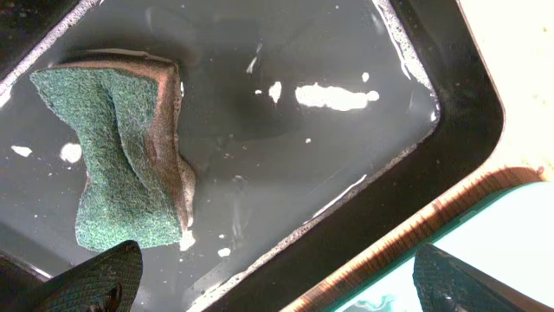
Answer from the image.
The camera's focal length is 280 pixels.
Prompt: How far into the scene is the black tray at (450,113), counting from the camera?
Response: The depth is 6.4 in.

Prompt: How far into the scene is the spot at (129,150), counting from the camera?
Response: The depth is 5.1 in.

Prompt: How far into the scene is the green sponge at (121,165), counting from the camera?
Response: The depth is 5.2 in.

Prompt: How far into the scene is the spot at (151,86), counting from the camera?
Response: The depth is 4.8 in.

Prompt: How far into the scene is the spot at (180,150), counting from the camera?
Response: The depth is 6.2 in.

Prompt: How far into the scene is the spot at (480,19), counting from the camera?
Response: The depth is 6.2 in.

